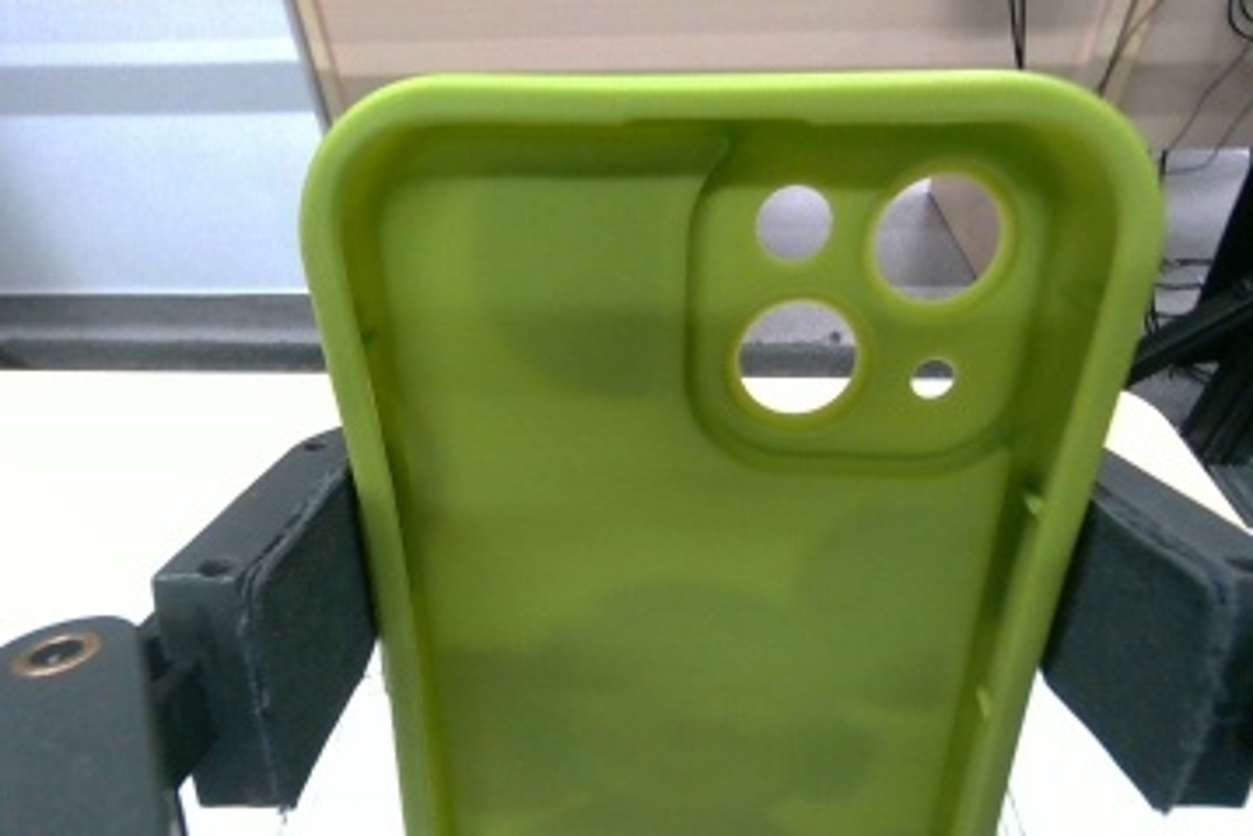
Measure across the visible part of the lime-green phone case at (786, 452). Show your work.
True span ≈ 7.2 cm
Edge pixels: (351, 452), (1100, 452)
Span in the image = 1100 - 351 = 749 px
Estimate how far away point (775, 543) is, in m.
0.083
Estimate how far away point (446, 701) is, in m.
0.091
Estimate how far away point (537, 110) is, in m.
0.063
